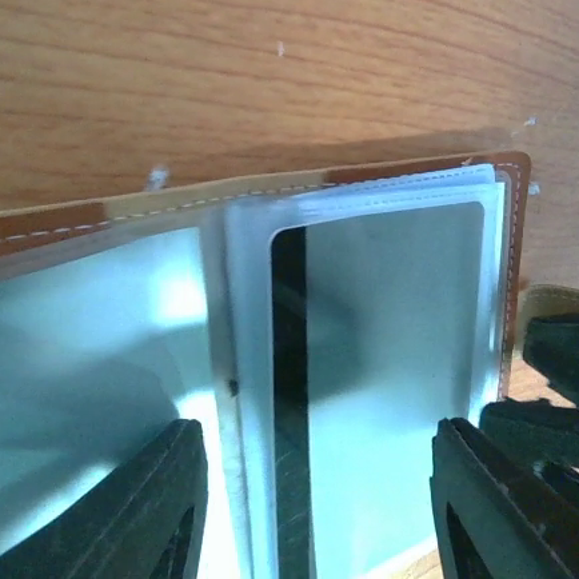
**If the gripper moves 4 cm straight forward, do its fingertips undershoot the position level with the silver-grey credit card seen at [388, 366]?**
nope

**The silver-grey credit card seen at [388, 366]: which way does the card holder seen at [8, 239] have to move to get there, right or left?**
right

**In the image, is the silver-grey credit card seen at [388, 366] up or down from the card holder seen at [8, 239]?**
down

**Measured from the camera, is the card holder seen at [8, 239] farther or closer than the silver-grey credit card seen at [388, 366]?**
closer

